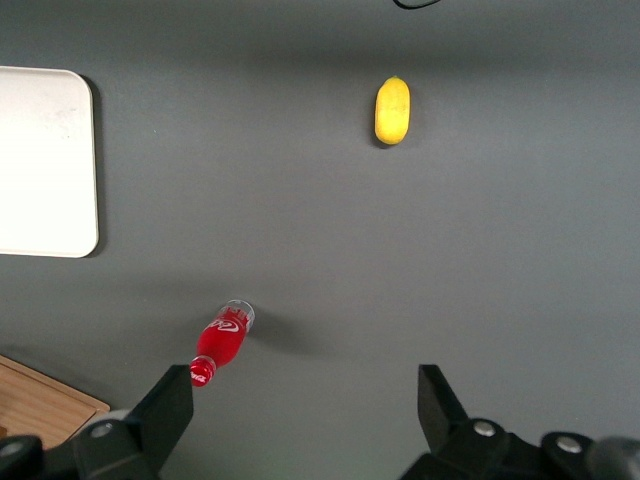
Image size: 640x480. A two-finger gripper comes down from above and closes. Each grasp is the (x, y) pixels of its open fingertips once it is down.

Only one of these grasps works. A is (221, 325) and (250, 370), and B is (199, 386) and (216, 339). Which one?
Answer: B

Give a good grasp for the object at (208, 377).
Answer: [[195, 343], [225, 375]]

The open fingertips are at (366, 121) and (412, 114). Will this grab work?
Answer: Yes

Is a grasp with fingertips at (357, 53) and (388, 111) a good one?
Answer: No

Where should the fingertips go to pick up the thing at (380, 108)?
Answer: [[367, 112], [411, 112]]

